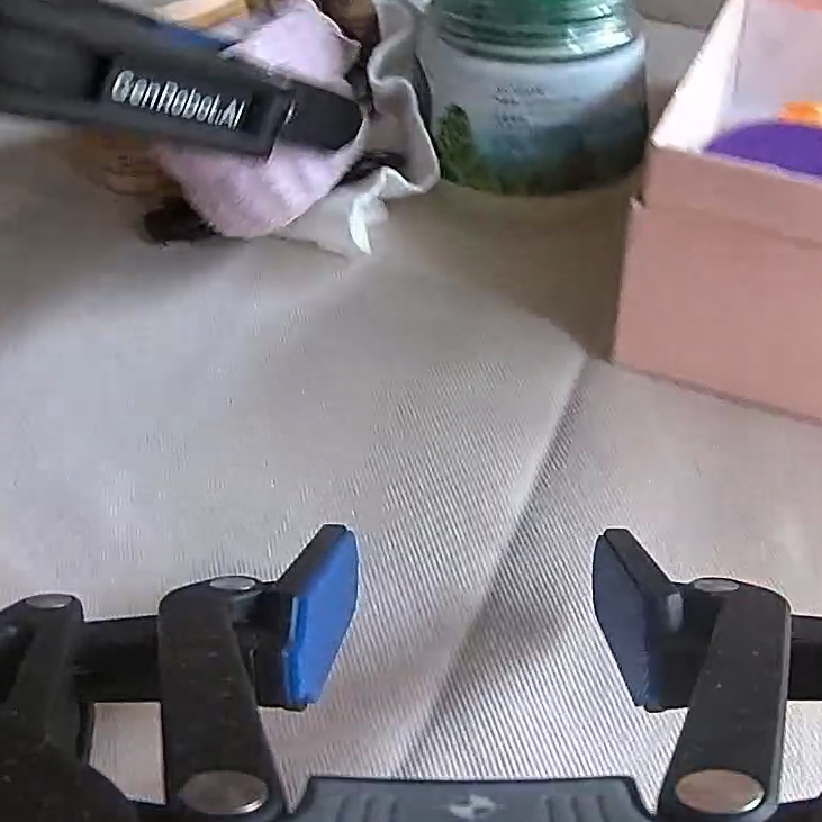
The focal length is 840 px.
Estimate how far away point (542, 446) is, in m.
0.207
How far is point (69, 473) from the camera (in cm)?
20.0
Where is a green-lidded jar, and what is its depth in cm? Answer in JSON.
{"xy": [531, 47], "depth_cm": 24.1}
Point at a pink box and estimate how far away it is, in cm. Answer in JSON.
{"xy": [806, 296], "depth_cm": 19.0}
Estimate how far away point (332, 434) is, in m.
0.211
